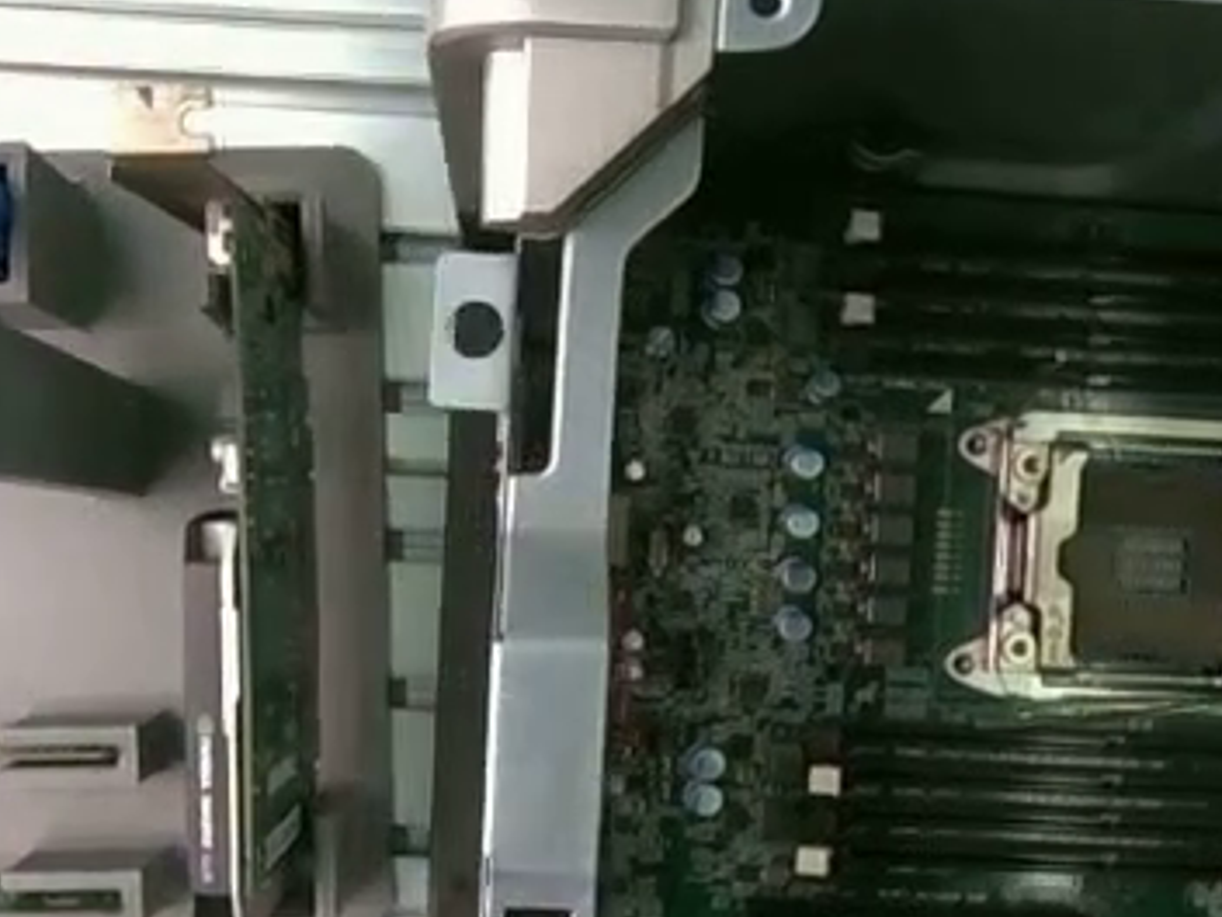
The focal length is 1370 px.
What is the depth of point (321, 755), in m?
0.358
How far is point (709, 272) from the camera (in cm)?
34.4
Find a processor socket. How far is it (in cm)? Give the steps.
Position in the image: (1154, 536)
Endpoints: (1142, 701), (1156, 416)
Span in pixels = √((1156 − 1142)² + (701 − 416)²) = 285 px
Actual span ≈ 7.3 cm
Depth = focal length × actual span ÷ span in pixels = 1370 × 7.3 ÷ 285 = 35.1 cm
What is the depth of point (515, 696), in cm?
19.9
